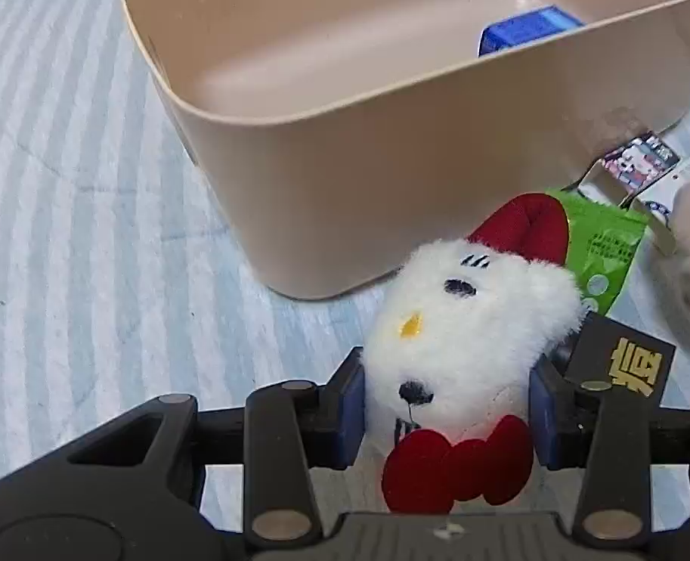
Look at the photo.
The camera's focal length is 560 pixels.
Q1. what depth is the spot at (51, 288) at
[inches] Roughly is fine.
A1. 10 in.

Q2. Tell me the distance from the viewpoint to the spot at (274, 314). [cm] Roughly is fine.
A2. 24 cm.

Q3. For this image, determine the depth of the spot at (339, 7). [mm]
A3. 327 mm.

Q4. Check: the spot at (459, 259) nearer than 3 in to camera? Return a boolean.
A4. False

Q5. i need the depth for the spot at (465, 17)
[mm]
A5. 348 mm.

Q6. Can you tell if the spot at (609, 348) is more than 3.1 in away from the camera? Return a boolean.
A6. True

